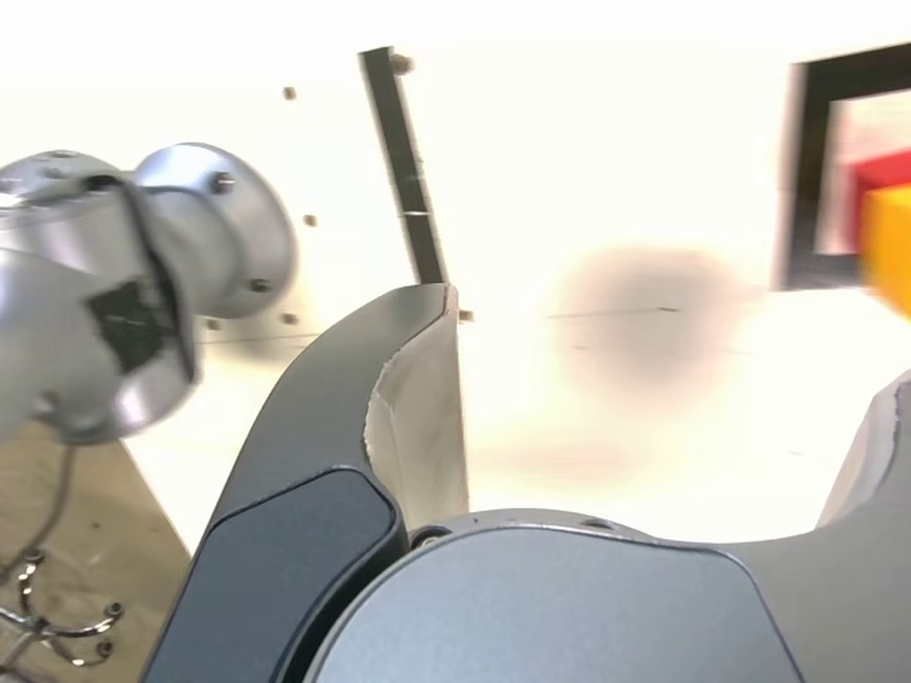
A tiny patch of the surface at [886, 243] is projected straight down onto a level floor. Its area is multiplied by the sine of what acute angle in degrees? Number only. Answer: 7
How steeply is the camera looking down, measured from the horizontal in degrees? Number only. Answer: 57
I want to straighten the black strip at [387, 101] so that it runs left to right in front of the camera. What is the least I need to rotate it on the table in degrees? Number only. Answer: 78
